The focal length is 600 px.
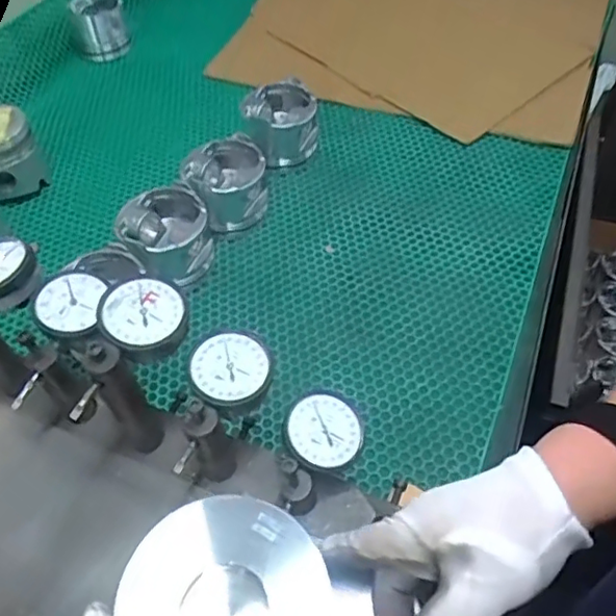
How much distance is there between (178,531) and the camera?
29.9 cm

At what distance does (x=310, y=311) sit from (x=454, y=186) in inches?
13.16

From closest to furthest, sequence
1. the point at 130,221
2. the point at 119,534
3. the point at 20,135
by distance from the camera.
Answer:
the point at 119,534 → the point at 130,221 → the point at 20,135

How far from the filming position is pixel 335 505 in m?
0.408

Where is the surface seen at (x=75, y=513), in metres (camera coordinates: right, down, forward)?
(-0.160, 0.142, 0.412)

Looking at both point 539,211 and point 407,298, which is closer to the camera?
point 407,298

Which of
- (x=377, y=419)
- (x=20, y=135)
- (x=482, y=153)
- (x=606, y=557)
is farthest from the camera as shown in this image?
(x=482, y=153)

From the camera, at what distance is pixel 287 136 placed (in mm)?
833

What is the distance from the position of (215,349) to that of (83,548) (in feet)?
0.527

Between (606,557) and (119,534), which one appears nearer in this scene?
(606,557)

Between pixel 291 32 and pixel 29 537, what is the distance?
1131 mm

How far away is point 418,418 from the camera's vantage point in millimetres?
602

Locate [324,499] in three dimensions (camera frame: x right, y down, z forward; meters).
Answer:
(0.011, 0.131, 0.412)

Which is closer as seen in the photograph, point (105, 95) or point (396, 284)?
point (396, 284)

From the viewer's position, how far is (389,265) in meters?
0.749

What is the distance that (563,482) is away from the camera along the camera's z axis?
12.53 inches

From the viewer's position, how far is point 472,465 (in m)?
0.569

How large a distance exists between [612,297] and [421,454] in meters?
1.332

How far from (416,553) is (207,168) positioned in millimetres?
577

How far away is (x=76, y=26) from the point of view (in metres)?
1.055

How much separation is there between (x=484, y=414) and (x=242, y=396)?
0.320 meters

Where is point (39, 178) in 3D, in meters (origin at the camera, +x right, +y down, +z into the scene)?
(-0.378, -0.182, 0.827)

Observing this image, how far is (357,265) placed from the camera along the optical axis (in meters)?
0.747
